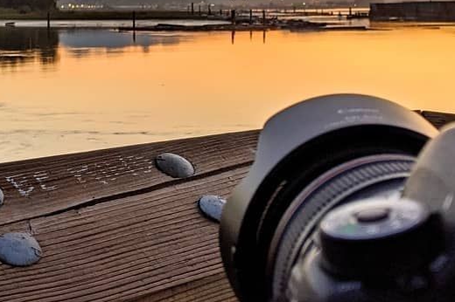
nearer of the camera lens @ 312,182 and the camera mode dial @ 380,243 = camera mode dial
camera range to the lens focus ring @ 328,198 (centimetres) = 32
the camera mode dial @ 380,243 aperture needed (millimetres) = 27
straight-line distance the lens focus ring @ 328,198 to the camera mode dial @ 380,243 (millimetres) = 61
